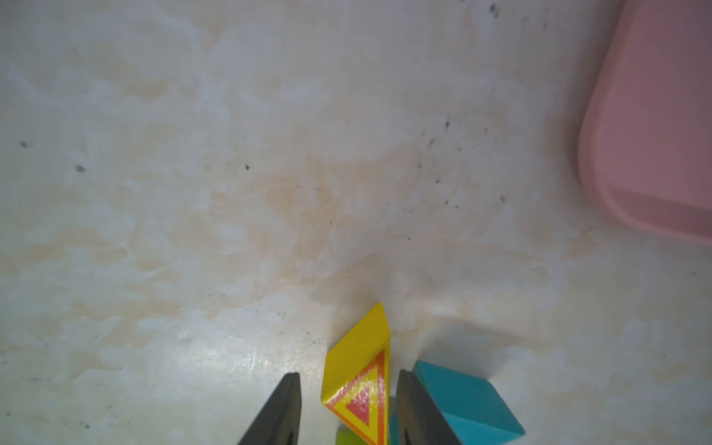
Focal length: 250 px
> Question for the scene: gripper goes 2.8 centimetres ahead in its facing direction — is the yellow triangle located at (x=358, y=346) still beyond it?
no
